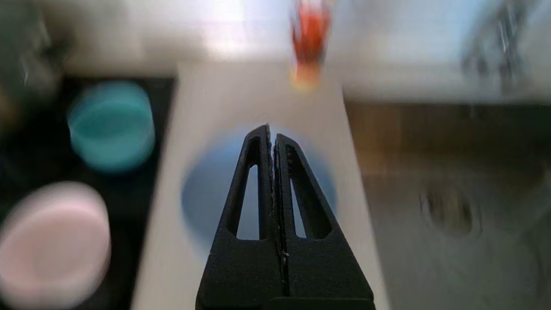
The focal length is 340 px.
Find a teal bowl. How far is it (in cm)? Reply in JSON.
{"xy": [109, 118], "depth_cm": 53.2}
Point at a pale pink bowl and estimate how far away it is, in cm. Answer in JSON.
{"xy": [52, 247], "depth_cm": 42.3}
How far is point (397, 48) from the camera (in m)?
0.654
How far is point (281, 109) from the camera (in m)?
0.583
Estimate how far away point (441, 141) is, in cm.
69.7
